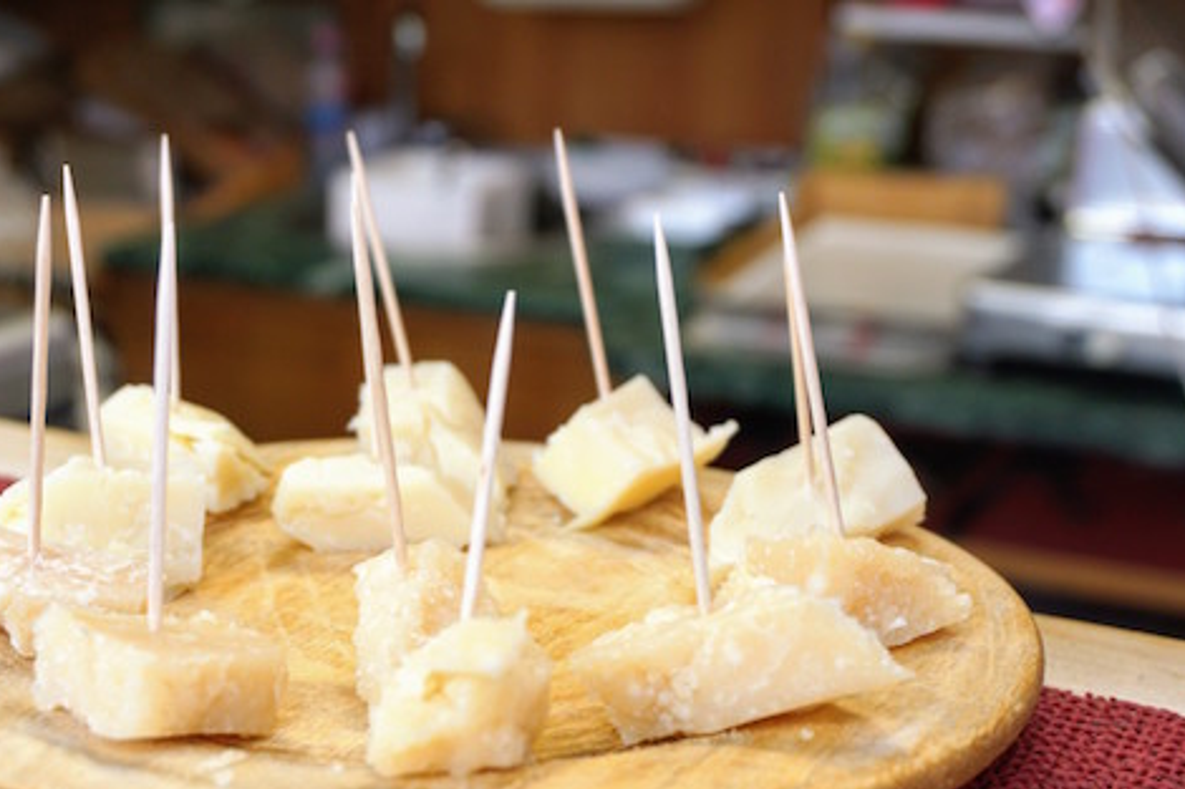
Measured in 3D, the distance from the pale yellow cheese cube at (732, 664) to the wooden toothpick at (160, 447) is 9 cm.
